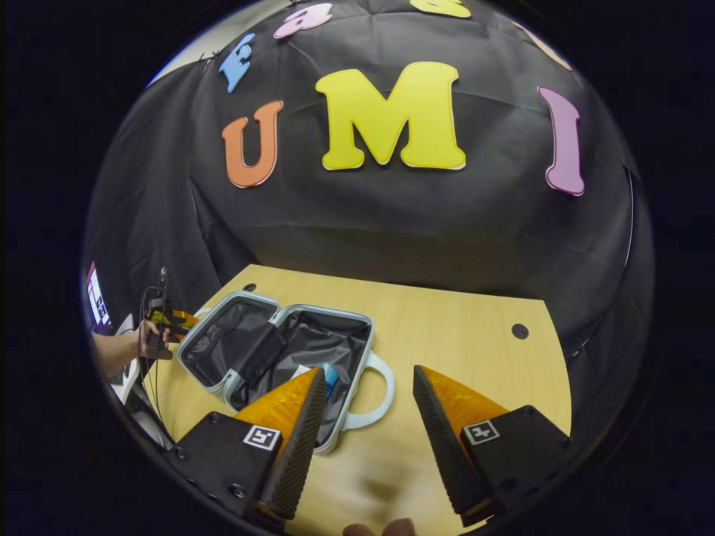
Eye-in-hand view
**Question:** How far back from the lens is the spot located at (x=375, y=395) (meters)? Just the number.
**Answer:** 0.403

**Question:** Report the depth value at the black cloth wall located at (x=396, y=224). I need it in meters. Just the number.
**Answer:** 0.643

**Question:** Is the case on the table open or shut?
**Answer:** The case is open.

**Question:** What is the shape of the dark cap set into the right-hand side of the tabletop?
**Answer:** The dark cap is round.

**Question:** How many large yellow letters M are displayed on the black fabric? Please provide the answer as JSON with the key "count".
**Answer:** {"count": 1}

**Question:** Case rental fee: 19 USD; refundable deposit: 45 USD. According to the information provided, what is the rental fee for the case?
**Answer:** The rental fee for the case is 19 USD.

